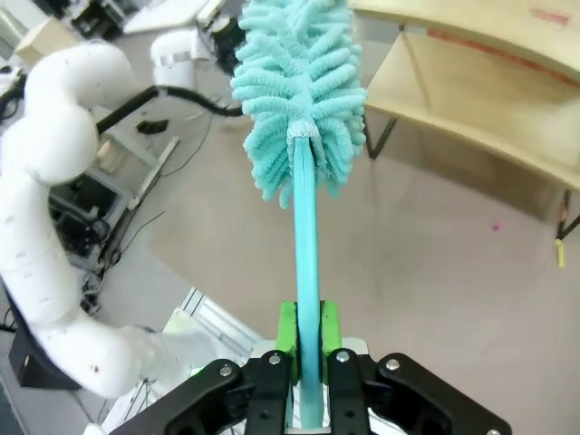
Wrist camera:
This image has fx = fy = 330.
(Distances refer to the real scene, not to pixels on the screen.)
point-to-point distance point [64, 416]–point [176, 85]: 214cm.
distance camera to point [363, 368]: 10cm.
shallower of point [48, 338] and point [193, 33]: Point [48, 338].
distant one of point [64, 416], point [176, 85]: Point [64, 416].
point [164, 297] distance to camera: 166cm.
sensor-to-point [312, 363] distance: 12cm.
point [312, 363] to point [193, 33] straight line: 77cm.
